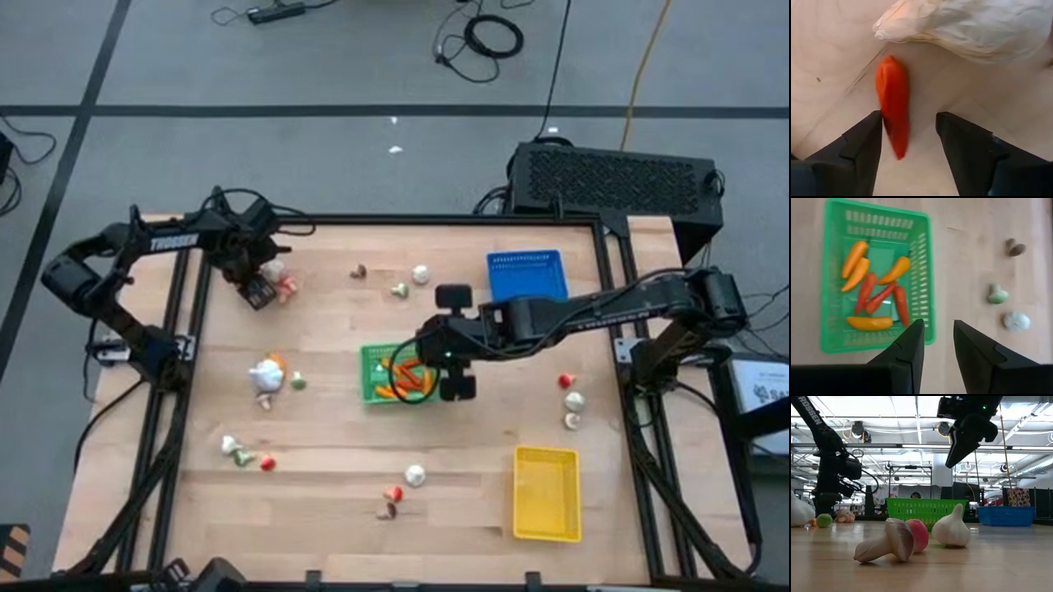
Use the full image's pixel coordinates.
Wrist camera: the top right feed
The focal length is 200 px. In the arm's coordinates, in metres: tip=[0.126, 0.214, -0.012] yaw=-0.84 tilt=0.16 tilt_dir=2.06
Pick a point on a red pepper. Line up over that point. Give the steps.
Red pepper: at (894, 103)
Going straight down, the gripper lands at: (911, 122)
Gap right in the picture ≈ -0.008 m
Gap up in the picture ≈ 0.013 m
Picture right, in the arm's axes = (cos(yaw), sin(yaw)) = (cos(-0.84), sin(-0.84)) = (0.667, -0.745)
Picture up, in the arm's axes = (-sin(yaw), cos(yaw)) = (0.745, 0.667)
Move = gap right * picture right + gap up * picture up = -0.008 * (0.667, -0.745) + 0.013 * (0.745, 0.667) = (0.004, 0.015) m
New position = tip + move = (0.126, 0.214) + (0.004, 0.015) = (0.130, 0.229) m
Length of the move = sqrt(0.004^2 + 0.015^2) = 0.016 m
Lined up already (within 0.02 m)? 0.016 < 0.02, so yes
